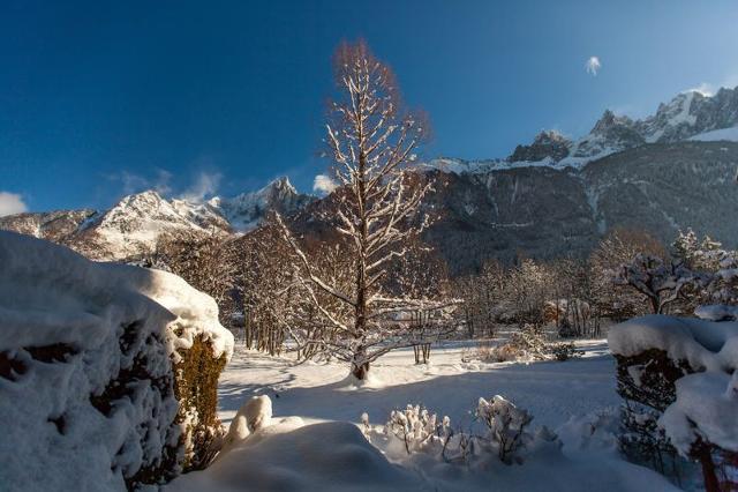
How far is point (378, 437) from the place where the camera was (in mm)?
5582

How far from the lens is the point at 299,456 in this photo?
11.6 feet

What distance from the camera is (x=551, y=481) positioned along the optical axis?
4.36m

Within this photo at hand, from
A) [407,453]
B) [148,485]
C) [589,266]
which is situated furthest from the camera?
[589,266]

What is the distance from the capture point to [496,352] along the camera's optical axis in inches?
689

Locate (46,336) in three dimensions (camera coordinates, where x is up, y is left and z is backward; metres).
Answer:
(-0.43, 1.55, -1.94)

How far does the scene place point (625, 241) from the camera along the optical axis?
34344mm

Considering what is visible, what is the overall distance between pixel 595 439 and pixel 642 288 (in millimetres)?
8792

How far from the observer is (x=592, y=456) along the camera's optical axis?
5.14 m

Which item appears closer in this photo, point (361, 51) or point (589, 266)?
point (361, 51)

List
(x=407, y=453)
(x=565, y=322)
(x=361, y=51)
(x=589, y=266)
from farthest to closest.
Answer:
(x=589, y=266), (x=565, y=322), (x=361, y=51), (x=407, y=453)

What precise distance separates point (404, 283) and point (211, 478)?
8.59 meters

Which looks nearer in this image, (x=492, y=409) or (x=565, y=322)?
(x=492, y=409)

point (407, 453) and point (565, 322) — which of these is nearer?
point (407, 453)

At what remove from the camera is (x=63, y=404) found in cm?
201

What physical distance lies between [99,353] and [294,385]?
8281 mm

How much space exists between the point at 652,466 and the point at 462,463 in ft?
8.54

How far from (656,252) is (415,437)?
34529 mm

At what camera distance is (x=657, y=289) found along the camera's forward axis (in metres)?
12.2

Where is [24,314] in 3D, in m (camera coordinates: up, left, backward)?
(-0.31, 1.56, -1.84)

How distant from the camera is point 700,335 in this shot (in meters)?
4.12

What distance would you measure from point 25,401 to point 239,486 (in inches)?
71.3

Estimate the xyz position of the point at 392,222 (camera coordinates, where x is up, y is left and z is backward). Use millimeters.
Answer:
(590, -590, -10102)
